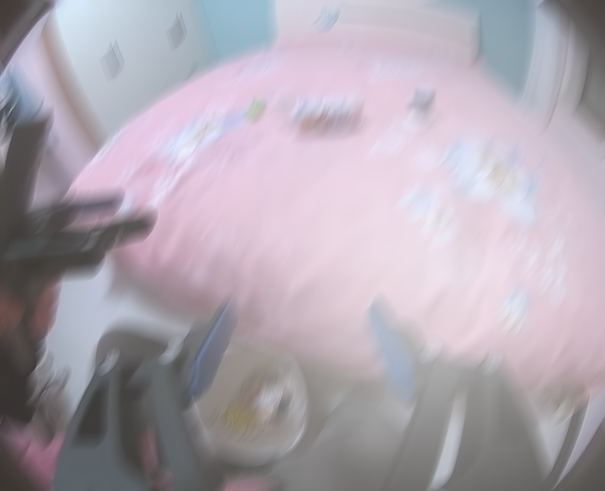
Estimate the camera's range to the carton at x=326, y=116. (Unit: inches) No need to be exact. About 14 inches
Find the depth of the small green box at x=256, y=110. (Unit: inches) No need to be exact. About 17 inches
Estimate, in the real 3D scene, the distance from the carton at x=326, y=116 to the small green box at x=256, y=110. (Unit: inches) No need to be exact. About 7 inches
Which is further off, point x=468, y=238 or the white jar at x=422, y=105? The white jar at x=422, y=105
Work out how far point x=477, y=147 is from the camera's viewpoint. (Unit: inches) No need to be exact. About 12 inches
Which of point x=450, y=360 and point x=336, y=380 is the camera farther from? Point x=336, y=380
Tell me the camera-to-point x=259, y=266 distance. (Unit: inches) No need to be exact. About 10 inches
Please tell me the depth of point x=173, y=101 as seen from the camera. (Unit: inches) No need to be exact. About 29 inches
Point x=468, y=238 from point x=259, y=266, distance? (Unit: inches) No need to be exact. About 10 inches
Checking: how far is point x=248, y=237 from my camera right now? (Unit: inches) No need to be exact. About 10 inches
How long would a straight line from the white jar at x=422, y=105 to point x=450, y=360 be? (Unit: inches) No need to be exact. About 18 inches
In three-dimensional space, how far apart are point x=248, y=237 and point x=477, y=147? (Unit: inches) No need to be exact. About 17 inches
